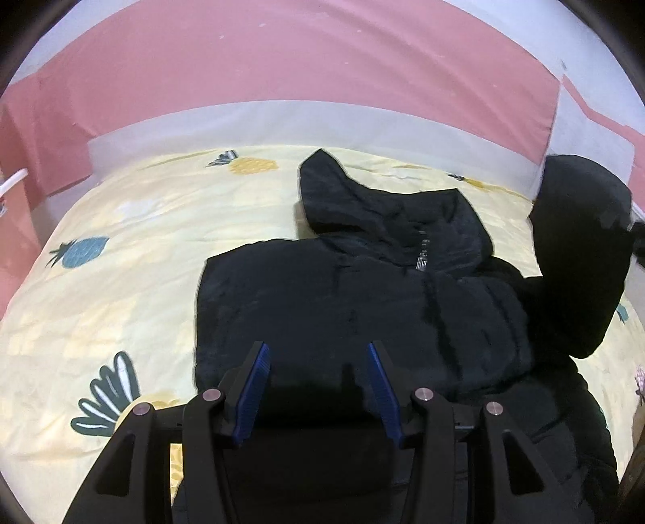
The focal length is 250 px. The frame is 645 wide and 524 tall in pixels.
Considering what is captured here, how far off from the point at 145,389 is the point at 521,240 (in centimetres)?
80.3

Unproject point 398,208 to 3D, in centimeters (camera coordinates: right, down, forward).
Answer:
(11.2, -10.4, 32.9)

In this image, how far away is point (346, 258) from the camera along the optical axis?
0.795 ft

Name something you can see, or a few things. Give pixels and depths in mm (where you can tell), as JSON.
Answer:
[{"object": "yellow pineapple-print bedsheet", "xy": [140, 282], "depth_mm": 260}, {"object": "lifted sleeve", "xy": [580, 249]}, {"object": "black puffy jacket", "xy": [363, 290], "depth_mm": 221}]

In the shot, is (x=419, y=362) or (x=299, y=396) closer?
(x=299, y=396)

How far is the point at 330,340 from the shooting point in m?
0.186

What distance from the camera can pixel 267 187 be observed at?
0.469 meters

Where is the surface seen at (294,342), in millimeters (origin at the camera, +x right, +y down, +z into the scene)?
(-19, 46, 182)

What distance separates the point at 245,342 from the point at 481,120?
915mm

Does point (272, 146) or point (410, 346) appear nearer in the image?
point (410, 346)

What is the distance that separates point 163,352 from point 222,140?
60.4cm

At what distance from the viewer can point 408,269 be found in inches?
9.93

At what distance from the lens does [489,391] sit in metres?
0.175

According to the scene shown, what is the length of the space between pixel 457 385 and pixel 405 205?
0.846ft

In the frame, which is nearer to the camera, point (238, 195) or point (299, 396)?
point (299, 396)

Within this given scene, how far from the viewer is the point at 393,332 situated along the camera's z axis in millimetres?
196

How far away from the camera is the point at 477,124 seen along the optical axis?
1.876ft

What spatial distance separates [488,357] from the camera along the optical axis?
18.4 cm
